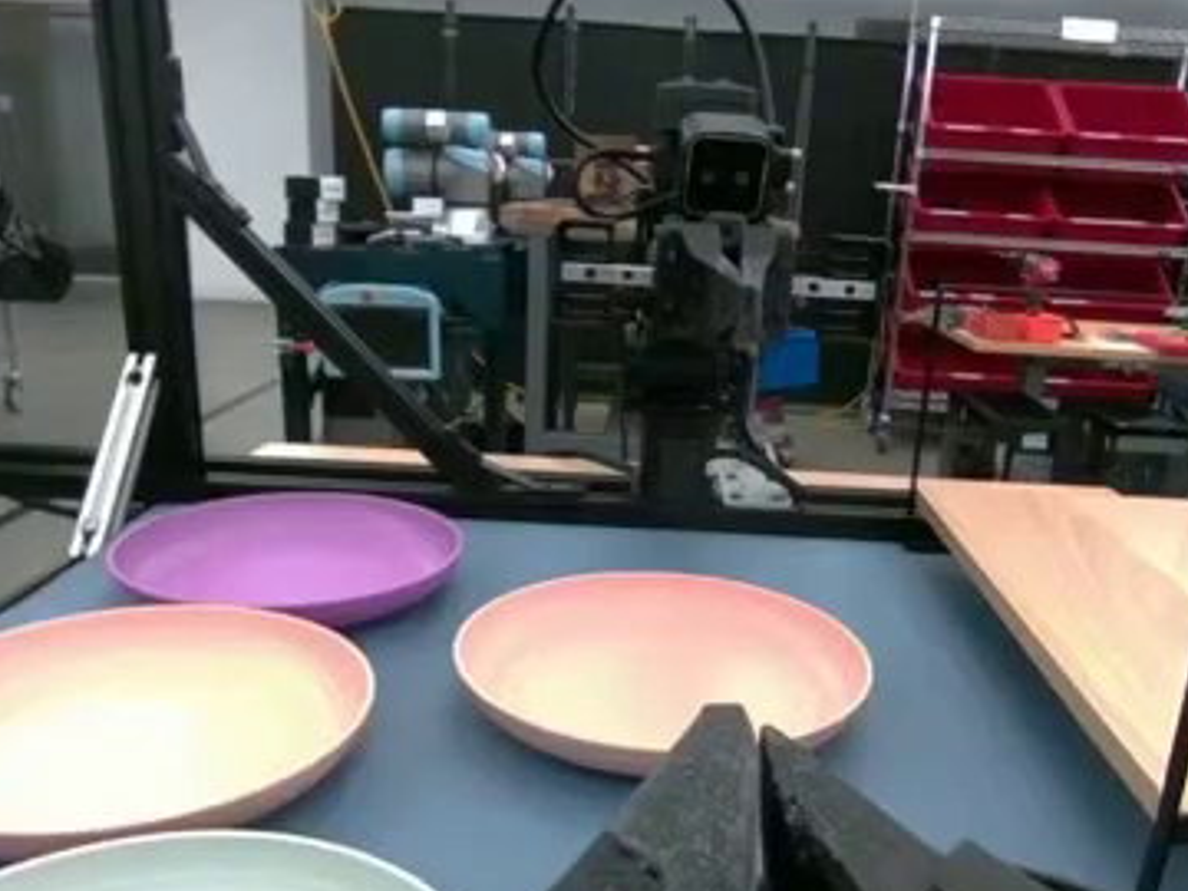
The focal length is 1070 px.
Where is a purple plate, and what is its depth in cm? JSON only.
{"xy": [325, 556], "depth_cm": 64.8}
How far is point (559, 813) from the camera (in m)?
0.412
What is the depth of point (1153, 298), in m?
3.616
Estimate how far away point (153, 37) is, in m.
0.644
